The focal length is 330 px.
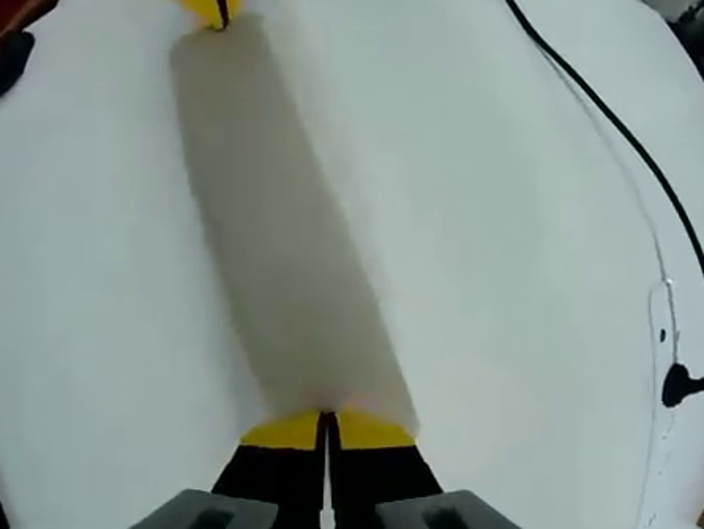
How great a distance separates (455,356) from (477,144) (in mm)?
119

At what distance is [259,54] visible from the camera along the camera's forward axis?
174 mm

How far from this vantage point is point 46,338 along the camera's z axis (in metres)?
0.13

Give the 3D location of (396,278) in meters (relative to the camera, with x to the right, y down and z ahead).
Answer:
(0.022, 0.007, 0.160)

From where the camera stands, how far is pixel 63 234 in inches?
5.68

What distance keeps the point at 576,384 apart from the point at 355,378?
0.457 feet

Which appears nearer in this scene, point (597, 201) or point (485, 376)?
point (485, 376)

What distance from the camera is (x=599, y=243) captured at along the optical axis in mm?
178

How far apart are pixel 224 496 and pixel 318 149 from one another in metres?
0.16

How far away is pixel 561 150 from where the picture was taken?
0.19 meters

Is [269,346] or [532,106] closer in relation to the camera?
[269,346]

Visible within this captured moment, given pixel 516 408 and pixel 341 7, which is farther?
pixel 341 7

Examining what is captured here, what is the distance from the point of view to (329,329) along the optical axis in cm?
15.2

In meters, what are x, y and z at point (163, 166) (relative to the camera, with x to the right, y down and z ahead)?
(-0.102, -0.054, 0.156)

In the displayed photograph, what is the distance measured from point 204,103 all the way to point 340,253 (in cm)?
11.9

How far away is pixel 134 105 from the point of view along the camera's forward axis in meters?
0.16

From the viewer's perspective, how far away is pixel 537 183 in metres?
0.18

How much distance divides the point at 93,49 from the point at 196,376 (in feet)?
0.88

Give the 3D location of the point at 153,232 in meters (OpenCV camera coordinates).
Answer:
(-0.102, -0.017, 0.150)

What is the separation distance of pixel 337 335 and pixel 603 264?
0.591ft

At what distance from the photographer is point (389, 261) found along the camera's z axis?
16.1 cm
